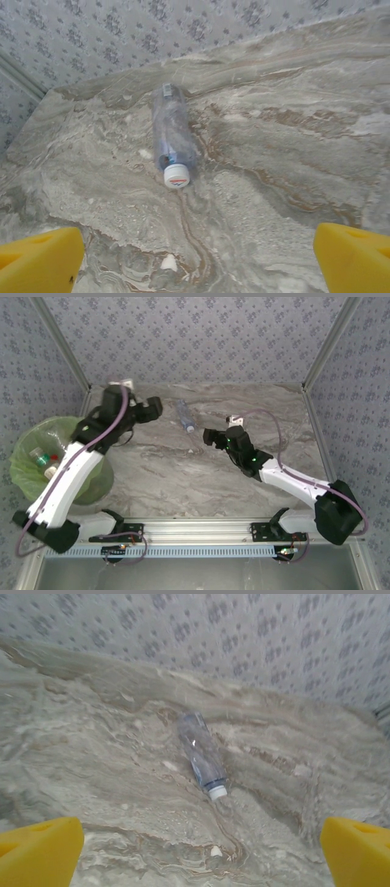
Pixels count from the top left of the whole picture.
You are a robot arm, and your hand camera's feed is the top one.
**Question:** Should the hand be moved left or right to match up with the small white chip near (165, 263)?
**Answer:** left

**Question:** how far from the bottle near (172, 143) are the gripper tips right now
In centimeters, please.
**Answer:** 24.4

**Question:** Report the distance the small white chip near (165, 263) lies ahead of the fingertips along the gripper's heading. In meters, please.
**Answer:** 0.124

